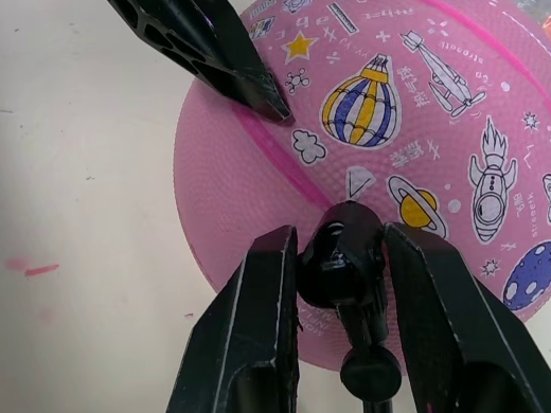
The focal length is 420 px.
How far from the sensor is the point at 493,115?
106mm

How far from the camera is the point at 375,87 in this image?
108 mm

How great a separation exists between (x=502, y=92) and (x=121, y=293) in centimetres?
19.1

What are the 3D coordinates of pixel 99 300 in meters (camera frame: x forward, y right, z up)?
(0.209, -0.088, -0.047)

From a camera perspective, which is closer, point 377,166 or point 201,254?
point 377,166

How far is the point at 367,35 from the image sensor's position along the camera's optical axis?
114 mm

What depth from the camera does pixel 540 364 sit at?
0.189ft

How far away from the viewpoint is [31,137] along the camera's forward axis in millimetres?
238

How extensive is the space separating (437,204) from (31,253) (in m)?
0.196

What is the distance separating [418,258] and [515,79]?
69 millimetres

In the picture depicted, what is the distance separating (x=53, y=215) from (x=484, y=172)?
0.682 ft

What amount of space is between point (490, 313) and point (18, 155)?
0.808 feet

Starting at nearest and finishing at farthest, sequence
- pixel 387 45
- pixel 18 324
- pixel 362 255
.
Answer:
pixel 362 255, pixel 387 45, pixel 18 324

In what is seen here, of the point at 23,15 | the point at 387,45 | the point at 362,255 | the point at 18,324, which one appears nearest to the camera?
the point at 362,255

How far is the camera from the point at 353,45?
113 millimetres

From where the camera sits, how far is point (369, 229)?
93 mm

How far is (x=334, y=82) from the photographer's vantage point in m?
0.111

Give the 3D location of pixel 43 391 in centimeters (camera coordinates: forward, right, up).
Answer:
(18.6, -10.3, -8.2)

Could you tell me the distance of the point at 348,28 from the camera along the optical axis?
116 millimetres

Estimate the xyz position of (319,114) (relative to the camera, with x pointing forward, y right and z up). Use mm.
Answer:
(110, 12, 24)

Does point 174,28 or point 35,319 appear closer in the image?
point 174,28

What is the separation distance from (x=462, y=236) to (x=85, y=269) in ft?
0.601

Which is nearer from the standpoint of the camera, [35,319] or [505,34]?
[505,34]
